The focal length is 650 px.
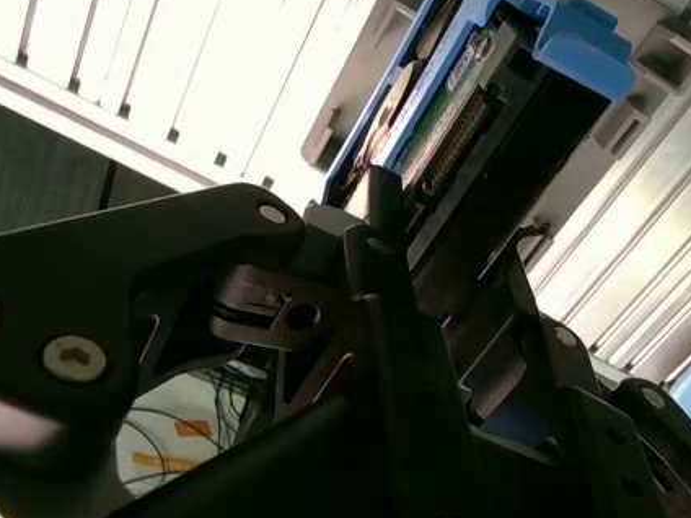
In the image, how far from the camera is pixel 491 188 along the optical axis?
13.8 cm

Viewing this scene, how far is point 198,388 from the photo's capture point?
61.13 inches

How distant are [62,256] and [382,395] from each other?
4.5 cm

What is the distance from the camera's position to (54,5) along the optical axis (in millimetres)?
469

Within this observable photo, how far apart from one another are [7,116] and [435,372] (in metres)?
1.55

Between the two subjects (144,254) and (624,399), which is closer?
(144,254)

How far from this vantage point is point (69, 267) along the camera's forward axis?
0.08 m

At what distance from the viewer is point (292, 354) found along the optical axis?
116 mm

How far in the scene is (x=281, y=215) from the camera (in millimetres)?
113

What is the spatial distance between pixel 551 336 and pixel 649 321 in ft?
1.56

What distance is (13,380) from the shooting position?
0.218 feet

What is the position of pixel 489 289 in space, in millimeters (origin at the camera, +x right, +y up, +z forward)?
(31, -7, 137)

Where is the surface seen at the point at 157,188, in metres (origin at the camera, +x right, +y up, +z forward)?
(-0.411, 0.154, 1.443)

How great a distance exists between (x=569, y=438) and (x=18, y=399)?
73 millimetres

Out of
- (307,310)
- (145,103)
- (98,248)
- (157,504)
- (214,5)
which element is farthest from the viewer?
(145,103)

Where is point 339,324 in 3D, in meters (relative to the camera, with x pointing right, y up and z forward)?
(-0.001, -0.011, 0.106)

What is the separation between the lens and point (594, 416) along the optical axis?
0.314ft

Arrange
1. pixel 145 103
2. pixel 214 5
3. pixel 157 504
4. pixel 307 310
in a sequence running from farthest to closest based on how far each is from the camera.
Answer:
pixel 145 103 → pixel 214 5 → pixel 307 310 → pixel 157 504

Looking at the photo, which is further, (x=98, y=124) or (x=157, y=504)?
(x=98, y=124)

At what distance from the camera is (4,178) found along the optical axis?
149.6 centimetres

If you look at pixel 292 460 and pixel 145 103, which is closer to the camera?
pixel 292 460

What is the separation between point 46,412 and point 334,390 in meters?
0.04

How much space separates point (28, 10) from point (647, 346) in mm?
558
